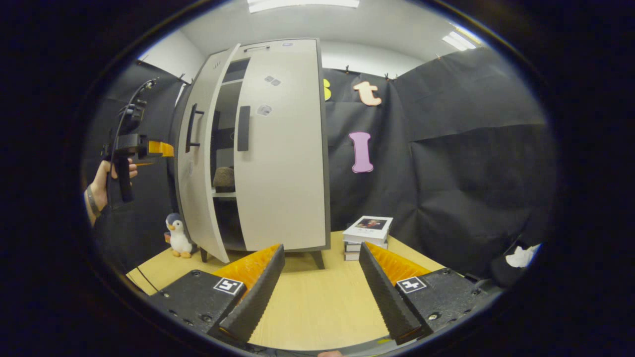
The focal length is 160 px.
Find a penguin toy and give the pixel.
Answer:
(178, 235)

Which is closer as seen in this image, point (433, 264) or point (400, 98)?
point (433, 264)

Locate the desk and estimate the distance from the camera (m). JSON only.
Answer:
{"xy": [317, 297], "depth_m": 0.320}

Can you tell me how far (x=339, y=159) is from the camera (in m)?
0.952

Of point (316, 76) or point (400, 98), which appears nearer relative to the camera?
point (316, 76)

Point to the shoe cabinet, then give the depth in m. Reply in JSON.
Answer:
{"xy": [263, 148], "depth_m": 0.395}

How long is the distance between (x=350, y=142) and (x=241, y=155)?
73.3 centimetres

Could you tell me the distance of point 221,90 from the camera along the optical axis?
42.6 centimetres

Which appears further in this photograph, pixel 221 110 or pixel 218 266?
pixel 221 110

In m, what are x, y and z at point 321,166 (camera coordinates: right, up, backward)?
(0.009, 0.050, -0.449)

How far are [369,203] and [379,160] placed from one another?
1.064ft

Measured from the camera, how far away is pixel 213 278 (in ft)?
0.206

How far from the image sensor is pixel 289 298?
1.032 ft

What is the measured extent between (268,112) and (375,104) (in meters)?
0.893

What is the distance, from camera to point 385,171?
0.996 meters

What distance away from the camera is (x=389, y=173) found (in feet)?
3.272

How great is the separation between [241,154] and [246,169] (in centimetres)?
4.7

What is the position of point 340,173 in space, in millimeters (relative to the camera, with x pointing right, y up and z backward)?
(138, 58, -960)

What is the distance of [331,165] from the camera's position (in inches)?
37.29

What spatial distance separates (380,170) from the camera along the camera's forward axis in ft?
3.257
